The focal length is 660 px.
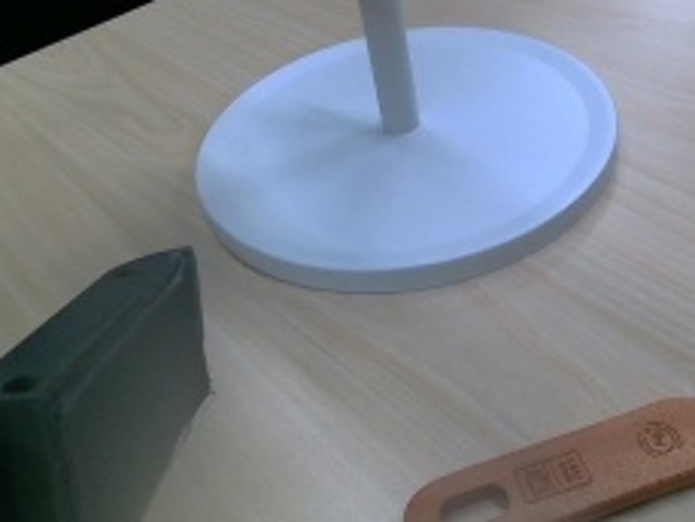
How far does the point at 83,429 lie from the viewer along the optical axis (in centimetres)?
6.8

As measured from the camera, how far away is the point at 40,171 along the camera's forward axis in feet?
1.25

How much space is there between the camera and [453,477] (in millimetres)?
189

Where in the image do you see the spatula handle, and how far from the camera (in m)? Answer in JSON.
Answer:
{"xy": [584, 471], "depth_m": 0.181}

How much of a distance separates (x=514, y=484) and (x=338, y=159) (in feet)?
0.59

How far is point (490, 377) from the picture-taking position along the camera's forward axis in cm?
22.0

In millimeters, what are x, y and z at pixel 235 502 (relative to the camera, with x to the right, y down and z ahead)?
(-34, 74, 209)

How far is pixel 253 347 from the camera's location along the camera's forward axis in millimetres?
253

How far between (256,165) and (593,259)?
0.17 m

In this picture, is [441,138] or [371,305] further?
[441,138]

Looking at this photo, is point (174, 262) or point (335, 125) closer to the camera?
point (174, 262)

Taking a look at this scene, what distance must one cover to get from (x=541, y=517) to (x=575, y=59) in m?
0.25

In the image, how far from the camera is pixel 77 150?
39.0cm

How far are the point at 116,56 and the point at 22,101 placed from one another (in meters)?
0.07

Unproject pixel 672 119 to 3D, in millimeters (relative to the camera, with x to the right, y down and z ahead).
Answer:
(157, -68, 300)

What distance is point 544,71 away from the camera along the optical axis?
13.14 inches

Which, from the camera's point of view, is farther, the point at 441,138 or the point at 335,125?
the point at 335,125

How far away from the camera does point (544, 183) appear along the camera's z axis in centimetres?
27.1
